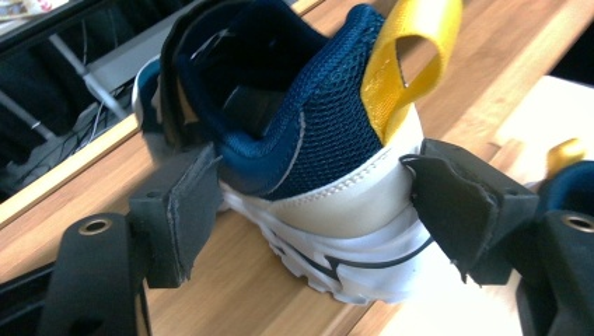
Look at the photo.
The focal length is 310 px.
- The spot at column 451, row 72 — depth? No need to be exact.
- approx. 21 centimeters
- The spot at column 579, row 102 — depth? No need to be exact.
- approx. 39 centimeters
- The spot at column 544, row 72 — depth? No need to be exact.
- approx. 20 centimeters
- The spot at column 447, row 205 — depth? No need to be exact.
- approx. 8 centimeters
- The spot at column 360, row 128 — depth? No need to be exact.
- approx. 9 centimeters
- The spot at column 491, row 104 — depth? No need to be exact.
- approx. 18 centimeters
